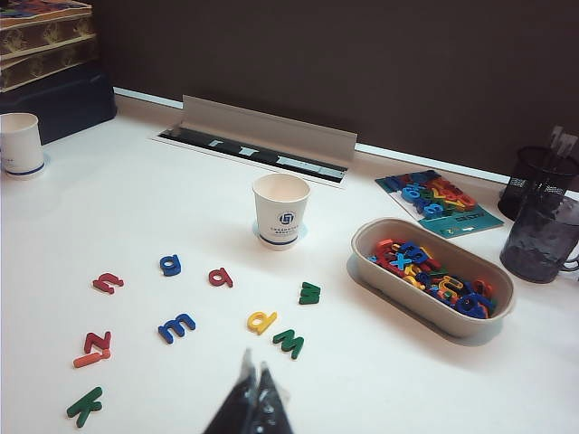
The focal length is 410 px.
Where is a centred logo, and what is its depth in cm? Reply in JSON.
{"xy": [288, 216], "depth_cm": 51.3}
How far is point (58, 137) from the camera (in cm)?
75.5
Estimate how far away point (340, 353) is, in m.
0.428
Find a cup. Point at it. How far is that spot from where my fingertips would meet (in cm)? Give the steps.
Where the fingertips would meet: at (256, 375), depth ≈ 9.6 cm
Cup: at (282, 193), depth ≈ 55.7 cm
Ahead = object depth - fingertip depth = 55.7 - 9.6 = 46.1 cm
Right of the fingertips ≈ -0.7 cm
Down from the fingertips ≈ -6.7 cm
Distance = √(ahead² + right² + down²) = √(46.1² + (-0.7)² + (-6.7)²) = 46.6 cm
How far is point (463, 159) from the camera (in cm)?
74.6
